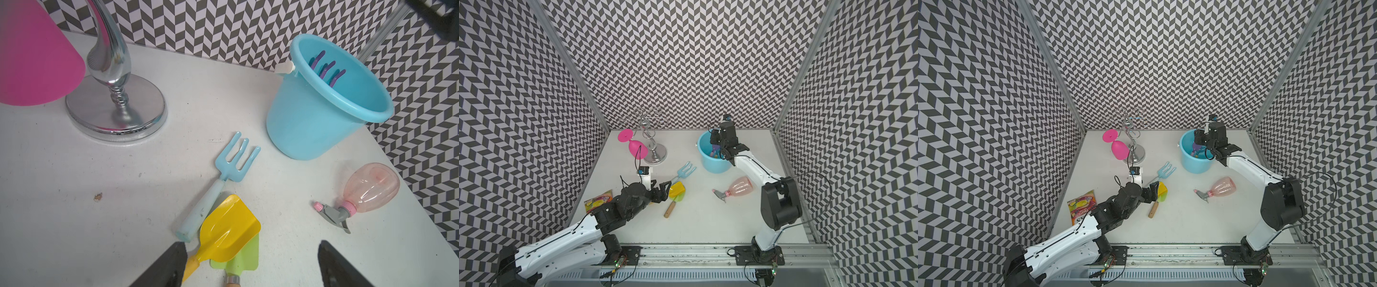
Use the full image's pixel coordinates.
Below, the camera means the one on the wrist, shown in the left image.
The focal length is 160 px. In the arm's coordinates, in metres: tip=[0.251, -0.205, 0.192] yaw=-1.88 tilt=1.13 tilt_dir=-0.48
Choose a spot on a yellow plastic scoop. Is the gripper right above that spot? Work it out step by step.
Yellow plastic scoop: at (228, 233)
Where the gripper would land: (199, 261)
Offset right in the picture ≈ 0.041 m
Offset up in the picture ≈ 0.036 m
Picture right, in the arm's axes = (cos(yaw), sin(yaw)) = (cos(-1.88), sin(-1.88)) = (-0.304, -0.953)
Picture up, in the arm's axes = (-sin(yaw), cos(yaw)) = (0.953, -0.304)
Move = offset right * picture right + offset up * picture up = 0.041 * (-0.304, -0.953) + 0.036 * (0.953, -0.304) = (0.022, -0.050) m
Target = tip + move = (0.251, -0.205) + (0.022, -0.050) = (0.273, -0.255) m
Length of the move = sqrt(0.022^2 + (-0.050)^2) = 0.055 m
Lined up (within 0.02 m)? 0.055 >= 0.02, so no
